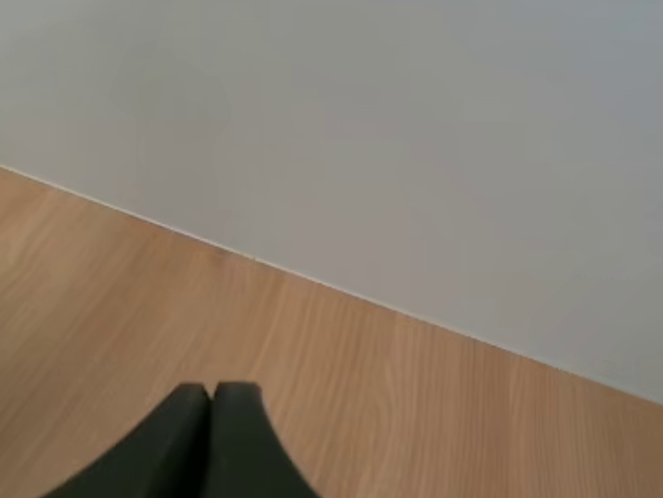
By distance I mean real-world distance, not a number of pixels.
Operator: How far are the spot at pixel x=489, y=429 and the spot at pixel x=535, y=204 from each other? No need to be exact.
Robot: 6 in.
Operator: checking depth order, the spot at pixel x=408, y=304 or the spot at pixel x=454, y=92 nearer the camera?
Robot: The spot at pixel x=454, y=92.
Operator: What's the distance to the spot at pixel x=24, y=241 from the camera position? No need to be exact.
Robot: 18 in.
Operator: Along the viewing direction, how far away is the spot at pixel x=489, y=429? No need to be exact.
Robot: 18 in.
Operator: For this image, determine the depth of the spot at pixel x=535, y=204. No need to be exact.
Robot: 17 in.
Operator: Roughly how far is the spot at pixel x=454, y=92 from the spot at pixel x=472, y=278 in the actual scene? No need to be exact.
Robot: 5 in.
